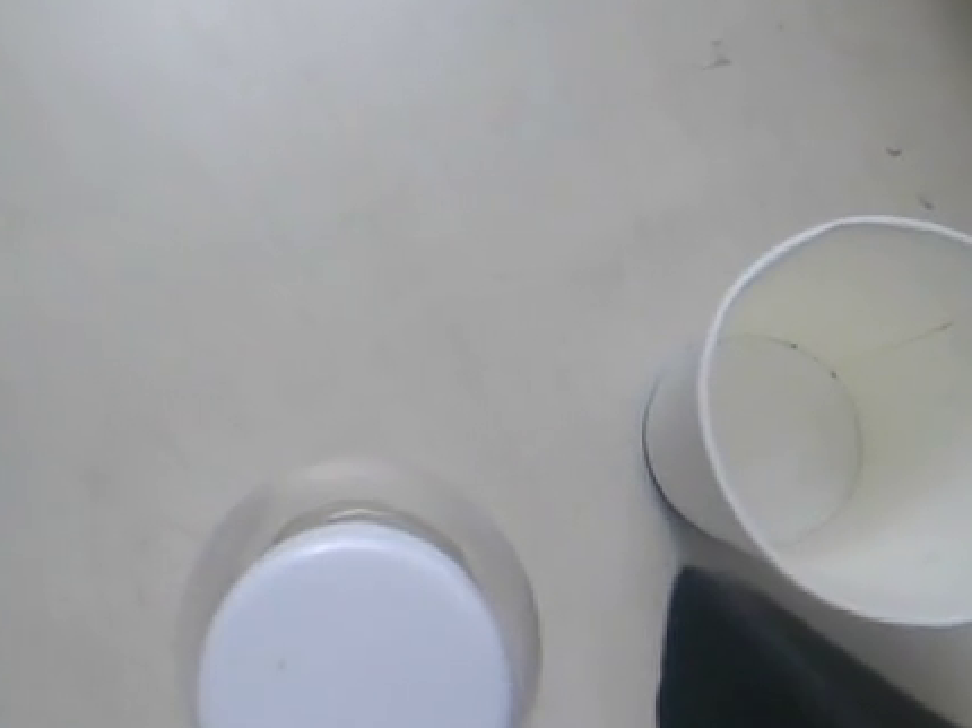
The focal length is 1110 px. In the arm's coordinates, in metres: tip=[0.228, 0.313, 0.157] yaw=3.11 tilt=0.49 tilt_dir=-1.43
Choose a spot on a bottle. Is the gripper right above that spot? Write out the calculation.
Bottle: pixel (346, 695)
Going straight down, the gripper lands at: (338, 624)
Error right in the picture: about 0.001 m
Error up in the picture: about -0.008 m
Picture right, in the arm's axes = (cos(yaw), sin(yaw)) = (cos(3.11), sin(3.11)) = (-1.000, 0.032)
Picture up, in the arm's axes = (-sin(yaw), cos(yaw)) = (-0.032, -1.000)
Move = error right * picture right + error up * picture up = 0.001 * (-1.000, 0.032) + (-0.008) * (-0.032, -1.000) = (-0.001, 0.008) m
Goal = tip + move = (0.228, 0.313) + (-0.001, 0.008) = (0.227, 0.321) m
Length of the move = sqrt((-0.001)^2 + 0.008^2) = 0.008 m
Lined up (within 0.02 m)? 0.008 < 0.02, so yes
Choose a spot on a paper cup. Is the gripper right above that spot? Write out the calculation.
Paper cup: pixel (855, 428)
Going straight down, the gripper lands at: (338, 624)
Error right in the picture: about 0.121 m
Error up in the picture: about 0.034 m
Picture right, in the arm's axes = (cos(yaw), sin(yaw)) = (cos(3.11), sin(3.11)) = (-1.000, 0.032)
Picture up, in the arm's axes = (-sin(yaw), cos(yaw)) = (-0.032, -1.000)
Move = error right * picture right + error up * picture up = 0.121 * (-1.000, 0.032) + 0.034 * (-0.032, -1.000) = (-0.122, -0.030) m
Goal = tip + move = (0.228, 0.313) + (-0.122, -0.030) = (0.106, 0.283) m
Length of the move = sqrt((-0.122)^2 + (-0.030)^2) = 0.126 m
Lined up (within 0.02 m)? 0.126 >= 0.02, so no
